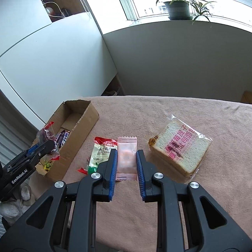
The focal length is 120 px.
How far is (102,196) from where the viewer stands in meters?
0.065

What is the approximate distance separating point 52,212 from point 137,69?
84.3 centimetres

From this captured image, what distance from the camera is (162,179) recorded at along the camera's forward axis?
7.6cm

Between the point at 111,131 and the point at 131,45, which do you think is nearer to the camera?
the point at 111,131

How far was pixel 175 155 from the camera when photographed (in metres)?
0.201

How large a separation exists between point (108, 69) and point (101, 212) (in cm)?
77.3

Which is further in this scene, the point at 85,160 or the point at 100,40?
the point at 100,40

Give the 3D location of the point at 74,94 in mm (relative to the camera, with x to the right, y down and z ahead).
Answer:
(-251, -151, 533)

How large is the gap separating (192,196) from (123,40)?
2.606 ft

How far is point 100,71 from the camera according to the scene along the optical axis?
26.54 inches

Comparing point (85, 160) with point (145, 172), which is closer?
point (145, 172)

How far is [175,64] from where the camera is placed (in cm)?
62.0

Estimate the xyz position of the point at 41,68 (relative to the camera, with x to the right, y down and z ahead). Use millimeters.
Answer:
(-336, -225, 345)

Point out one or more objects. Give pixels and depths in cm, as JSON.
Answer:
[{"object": "pale pink packet", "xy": [127, 162], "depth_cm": 12.7}]

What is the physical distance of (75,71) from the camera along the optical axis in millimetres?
510

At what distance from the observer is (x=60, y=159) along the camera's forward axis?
26.2 cm

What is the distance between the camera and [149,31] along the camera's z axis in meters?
0.503

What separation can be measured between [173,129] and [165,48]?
58.1 cm
